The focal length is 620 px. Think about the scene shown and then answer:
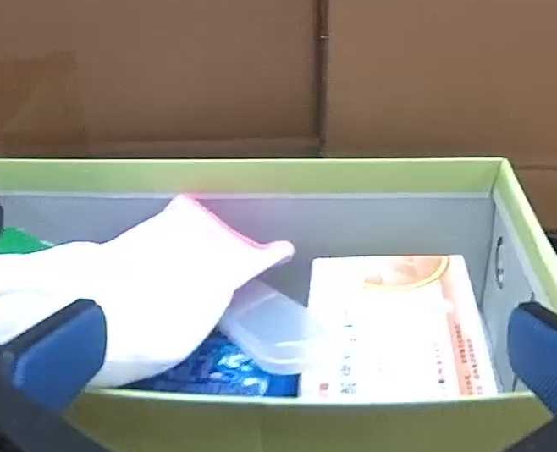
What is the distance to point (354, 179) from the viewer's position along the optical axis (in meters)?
0.289

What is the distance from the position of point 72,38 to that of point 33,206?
0.089 metres

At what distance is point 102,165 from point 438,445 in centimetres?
20.8

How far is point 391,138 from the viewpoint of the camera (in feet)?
1.027

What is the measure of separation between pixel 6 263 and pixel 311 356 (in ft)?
0.369

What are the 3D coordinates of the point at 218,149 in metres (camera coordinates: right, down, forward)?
(-0.031, -0.040, 0.325)

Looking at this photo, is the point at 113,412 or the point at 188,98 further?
the point at 188,98

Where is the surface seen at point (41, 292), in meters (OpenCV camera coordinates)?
(-0.080, 0.024, 0.202)

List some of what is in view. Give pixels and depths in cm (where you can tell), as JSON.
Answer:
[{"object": "pink cuff", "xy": [234, 237], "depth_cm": 27.2}, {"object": "orange-and-white packet", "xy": [396, 323], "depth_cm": 22.5}, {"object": "light green storage box", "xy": [286, 421], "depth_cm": 15.6}, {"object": "clear plastic case", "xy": [273, 327]}]

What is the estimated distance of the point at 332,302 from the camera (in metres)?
0.241

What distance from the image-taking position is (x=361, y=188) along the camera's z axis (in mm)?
291

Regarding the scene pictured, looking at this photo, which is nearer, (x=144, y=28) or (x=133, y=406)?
(x=133, y=406)

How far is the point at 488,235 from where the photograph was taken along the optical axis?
296mm

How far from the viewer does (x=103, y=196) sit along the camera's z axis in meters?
0.303

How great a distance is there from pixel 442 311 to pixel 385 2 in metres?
0.148

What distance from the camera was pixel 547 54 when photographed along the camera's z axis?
0.289 meters

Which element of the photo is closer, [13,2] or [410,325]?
[410,325]

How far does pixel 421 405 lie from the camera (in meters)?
0.151
